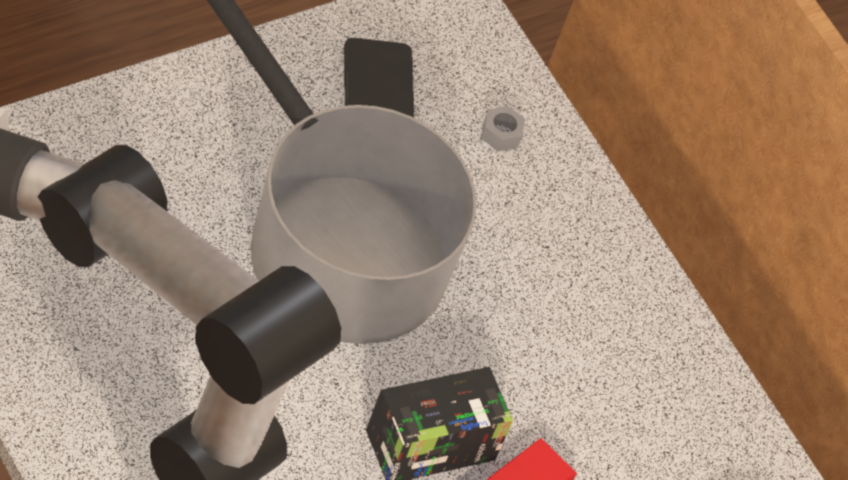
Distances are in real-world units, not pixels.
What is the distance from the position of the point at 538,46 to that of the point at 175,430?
1669 mm

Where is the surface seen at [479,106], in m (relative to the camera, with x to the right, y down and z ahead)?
(0.056, -0.134, 3.362)

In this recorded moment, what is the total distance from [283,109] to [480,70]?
0.955 feet

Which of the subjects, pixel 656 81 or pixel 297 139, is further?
pixel 656 81

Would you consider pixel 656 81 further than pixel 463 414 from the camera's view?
Yes

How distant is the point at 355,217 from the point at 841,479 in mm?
635

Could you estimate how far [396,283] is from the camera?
3085 millimetres

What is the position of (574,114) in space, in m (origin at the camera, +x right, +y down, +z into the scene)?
(0.152, -0.127, 3.382)

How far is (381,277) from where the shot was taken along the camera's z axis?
307.6cm

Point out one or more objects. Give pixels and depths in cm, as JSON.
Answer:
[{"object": "box", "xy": [438, 424], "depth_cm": 304.6}]

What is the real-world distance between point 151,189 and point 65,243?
0.091 meters

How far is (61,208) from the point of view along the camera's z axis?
9.678ft

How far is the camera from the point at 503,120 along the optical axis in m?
3.348

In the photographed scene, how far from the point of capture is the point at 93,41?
4.232 metres

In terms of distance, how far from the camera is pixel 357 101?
3323mm

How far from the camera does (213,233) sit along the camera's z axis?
3206mm

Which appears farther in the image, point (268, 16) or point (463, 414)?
point (268, 16)

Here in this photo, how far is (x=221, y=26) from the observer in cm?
428.9
